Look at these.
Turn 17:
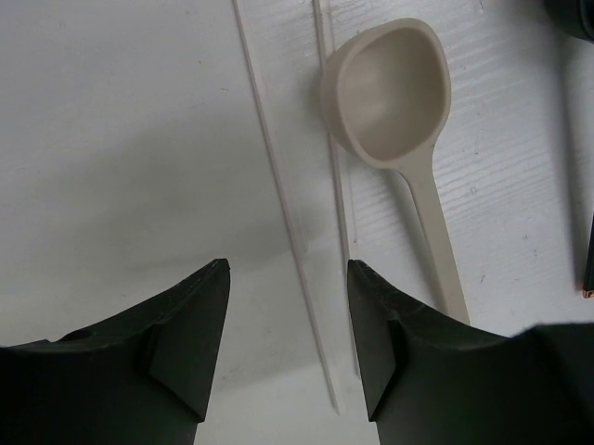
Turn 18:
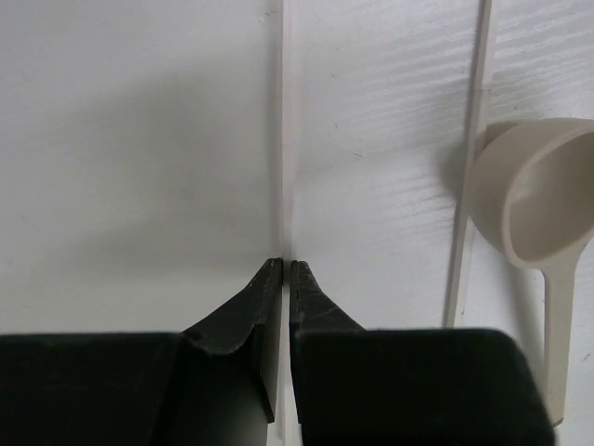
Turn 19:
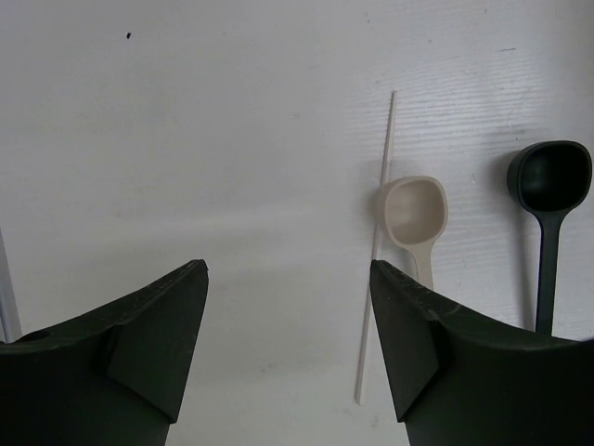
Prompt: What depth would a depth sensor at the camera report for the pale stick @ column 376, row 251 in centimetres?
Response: 26.5

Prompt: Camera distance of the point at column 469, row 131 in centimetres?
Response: 25.1

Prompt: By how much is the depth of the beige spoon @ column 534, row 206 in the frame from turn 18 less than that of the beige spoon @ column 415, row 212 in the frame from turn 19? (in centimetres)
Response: 12.5

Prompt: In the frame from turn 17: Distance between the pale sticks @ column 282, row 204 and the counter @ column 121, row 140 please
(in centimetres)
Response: 7.1

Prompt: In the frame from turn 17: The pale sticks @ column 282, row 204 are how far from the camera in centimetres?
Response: 16.3

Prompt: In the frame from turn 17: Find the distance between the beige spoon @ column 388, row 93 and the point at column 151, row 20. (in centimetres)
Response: 9.4

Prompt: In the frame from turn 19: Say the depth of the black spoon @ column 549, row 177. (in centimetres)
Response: 23.5

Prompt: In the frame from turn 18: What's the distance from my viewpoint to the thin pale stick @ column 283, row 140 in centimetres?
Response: 13.2

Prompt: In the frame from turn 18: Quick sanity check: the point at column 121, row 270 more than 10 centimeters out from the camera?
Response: yes

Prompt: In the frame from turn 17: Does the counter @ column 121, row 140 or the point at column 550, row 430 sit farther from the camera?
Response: counter @ column 121, row 140

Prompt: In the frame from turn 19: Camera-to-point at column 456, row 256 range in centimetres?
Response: 26.1

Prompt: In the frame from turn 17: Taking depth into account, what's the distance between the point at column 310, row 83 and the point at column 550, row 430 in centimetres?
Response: 13.6

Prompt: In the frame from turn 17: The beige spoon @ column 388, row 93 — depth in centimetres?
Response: 14.5

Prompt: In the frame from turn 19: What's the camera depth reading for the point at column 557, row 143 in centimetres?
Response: 22.0

